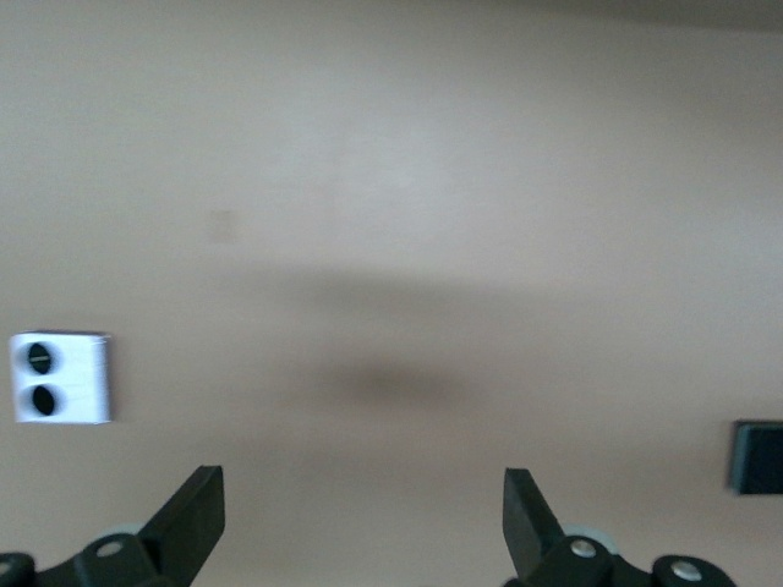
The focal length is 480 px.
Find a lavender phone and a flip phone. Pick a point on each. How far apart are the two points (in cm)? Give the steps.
Lavender phone: at (61, 378), depth ≈ 43.0 cm
Flip phone: at (759, 456), depth ≈ 45.7 cm
Offset in the image plane ≈ 66.4 cm
Depth offset = 45.7 - 43.0 = 2.7 cm
Distance = sqrt(offset in the image plane^2 + depth offset^2) = sqrt(66.4^2 + 2.7^2) = 66.5 cm
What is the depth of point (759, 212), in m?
0.425
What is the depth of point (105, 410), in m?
0.441
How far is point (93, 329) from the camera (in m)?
0.439
